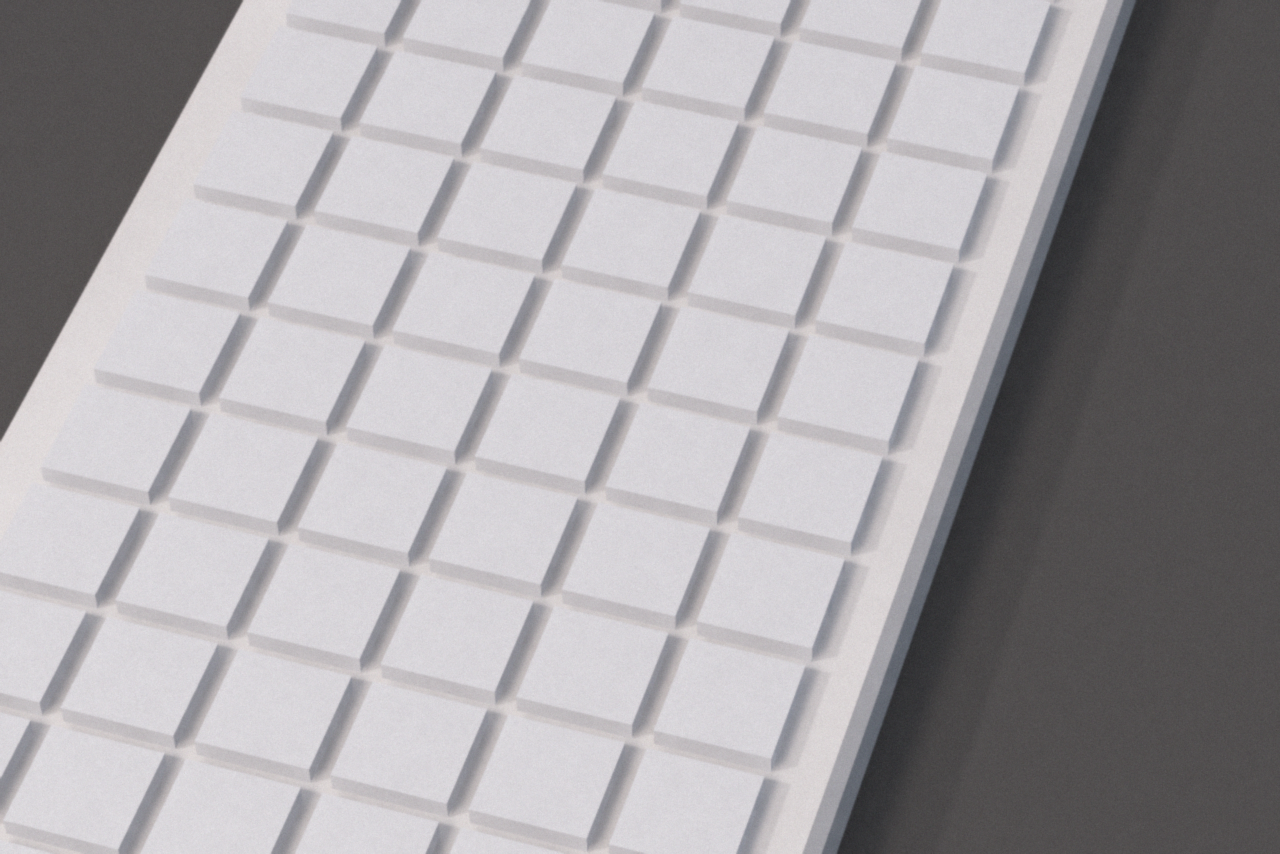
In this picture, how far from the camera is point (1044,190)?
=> roughly 62.0 centimetres
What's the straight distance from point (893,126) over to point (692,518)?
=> roughly 7.9 centimetres
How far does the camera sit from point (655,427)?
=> roughly 58.7 centimetres
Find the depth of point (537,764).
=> roughly 54.9 centimetres
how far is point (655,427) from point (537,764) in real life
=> roughly 6.0 centimetres
